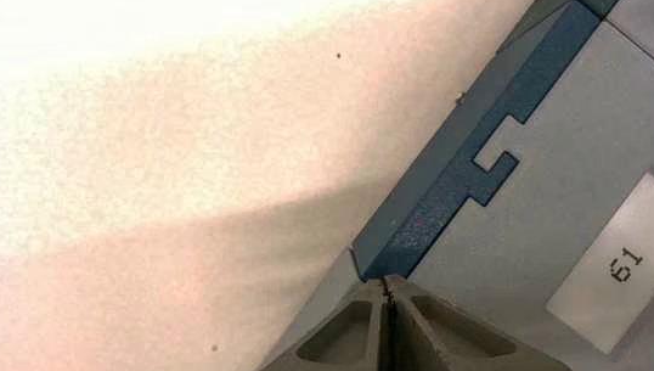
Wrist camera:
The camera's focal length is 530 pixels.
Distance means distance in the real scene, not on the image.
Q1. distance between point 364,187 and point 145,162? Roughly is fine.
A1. about 9 cm

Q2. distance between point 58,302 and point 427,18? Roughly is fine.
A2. about 20 cm

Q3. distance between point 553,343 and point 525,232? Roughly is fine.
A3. about 3 cm

